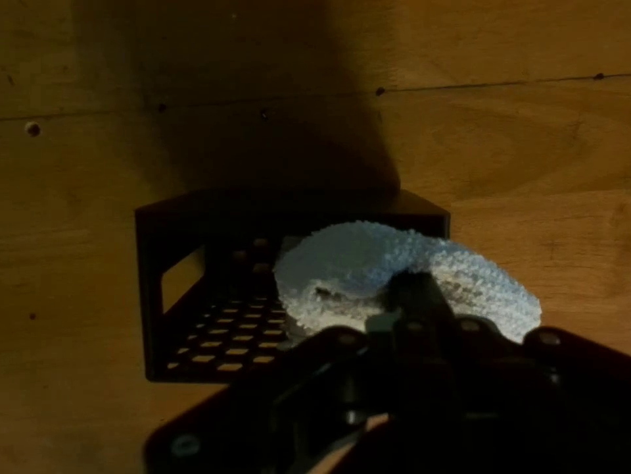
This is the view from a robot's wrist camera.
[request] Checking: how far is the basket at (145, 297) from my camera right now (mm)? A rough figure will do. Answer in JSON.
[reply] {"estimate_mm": 216}
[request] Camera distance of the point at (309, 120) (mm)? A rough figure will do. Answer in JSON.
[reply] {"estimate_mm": 323}
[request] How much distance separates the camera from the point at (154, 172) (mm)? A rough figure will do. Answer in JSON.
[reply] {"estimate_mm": 333}
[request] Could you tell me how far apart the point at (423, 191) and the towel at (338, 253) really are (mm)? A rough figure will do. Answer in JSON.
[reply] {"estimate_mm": 172}
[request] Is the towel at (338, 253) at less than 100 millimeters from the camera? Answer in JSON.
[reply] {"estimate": false}
